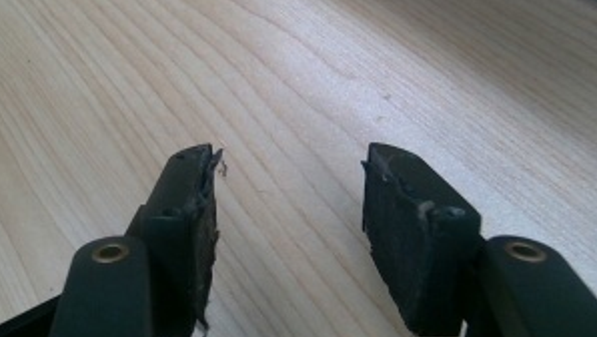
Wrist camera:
Please tell me the depth of the spot at pixel (377,67) as seen from the camera.
1. 259 mm 2. 150 mm
2.
Quick one: depth of the spot at pixel (111,51)?
1. 502 mm 2. 179 mm 3. 841 mm 4. 300 mm
2.
Say the depth of the spot at pixel (217,123).
1. 602 mm 2. 159 mm 3. 81 mm 4. 309 mm
2.
